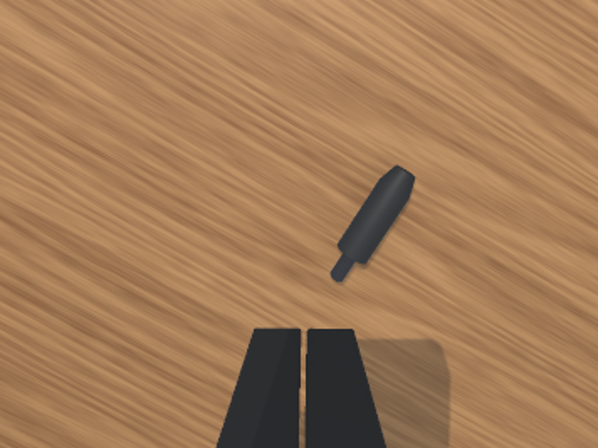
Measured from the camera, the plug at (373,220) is 20.4 cm away.
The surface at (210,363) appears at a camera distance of 23.5 cm.
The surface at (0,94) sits 20.5 cm from the camera.
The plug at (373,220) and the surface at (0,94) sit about 13.4 cm from each other.
